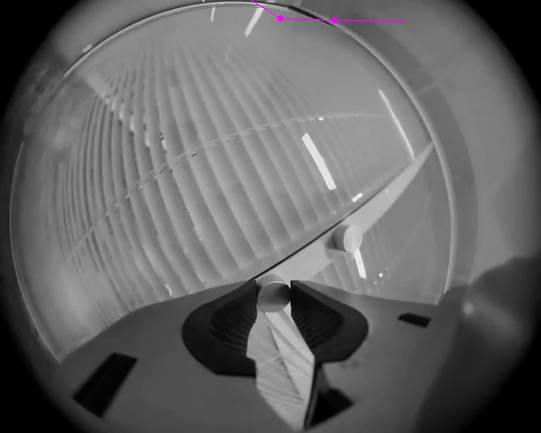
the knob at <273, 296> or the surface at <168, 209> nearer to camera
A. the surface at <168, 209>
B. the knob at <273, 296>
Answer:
B
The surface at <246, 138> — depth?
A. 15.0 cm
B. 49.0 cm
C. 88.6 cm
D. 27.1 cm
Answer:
A
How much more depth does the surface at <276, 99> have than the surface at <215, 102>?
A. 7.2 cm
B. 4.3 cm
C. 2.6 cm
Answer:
C
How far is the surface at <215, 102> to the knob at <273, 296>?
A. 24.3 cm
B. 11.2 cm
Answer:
A
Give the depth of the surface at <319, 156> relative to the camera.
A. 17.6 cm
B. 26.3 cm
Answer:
A
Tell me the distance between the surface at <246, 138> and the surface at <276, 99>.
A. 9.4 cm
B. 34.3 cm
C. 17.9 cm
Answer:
A
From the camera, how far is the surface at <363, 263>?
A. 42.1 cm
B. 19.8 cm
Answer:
B
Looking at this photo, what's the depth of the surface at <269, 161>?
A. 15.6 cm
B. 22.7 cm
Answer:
A
